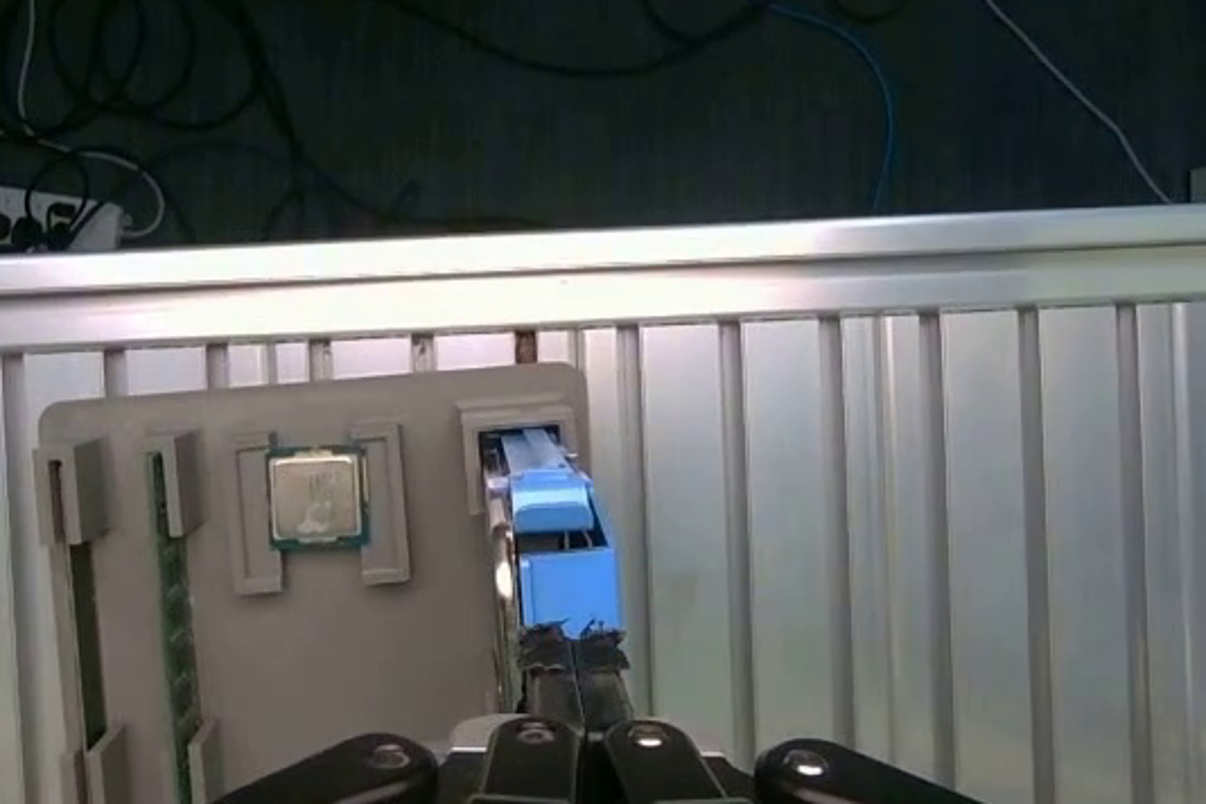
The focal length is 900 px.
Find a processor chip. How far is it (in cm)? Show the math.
Pixel: (317, 484)
Opposite edges: (316, 447), (320, 544)
Size in pixels = sqrt((320 - 316)^2 + (544 - 447)^2) = 97 px
True size ≈ 3.6 cm
Depth = focal length * true size / size in pixels = 900 * 3.6 / 97 = 33.4 cm
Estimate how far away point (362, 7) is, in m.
1.144
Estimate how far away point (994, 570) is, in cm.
34.9
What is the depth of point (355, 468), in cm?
32.5
